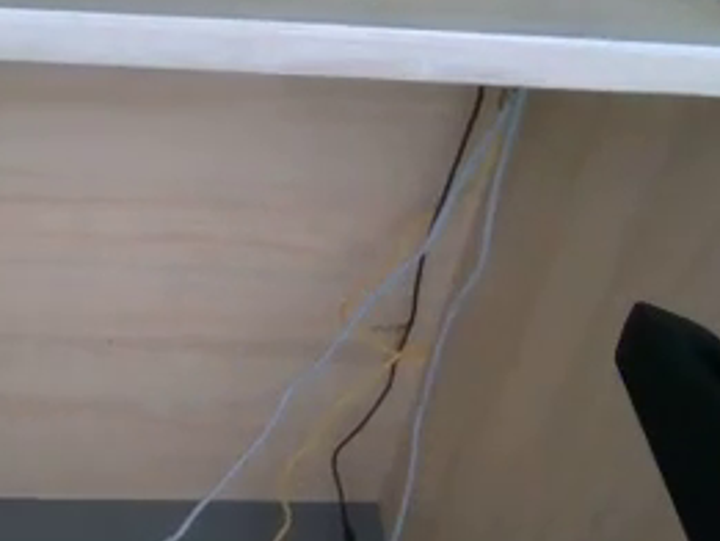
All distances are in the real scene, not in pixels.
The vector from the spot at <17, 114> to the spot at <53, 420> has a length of 17.2 inches.
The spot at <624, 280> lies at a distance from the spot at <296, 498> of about 27.0 inches.
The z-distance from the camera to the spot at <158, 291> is 38.7 inches.
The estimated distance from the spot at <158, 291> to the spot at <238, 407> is 8.5 inches.
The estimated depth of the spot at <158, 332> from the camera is 40.3 inches.
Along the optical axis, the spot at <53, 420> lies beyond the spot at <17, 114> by 10.6 inches.
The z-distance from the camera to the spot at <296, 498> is 48.7 inches.
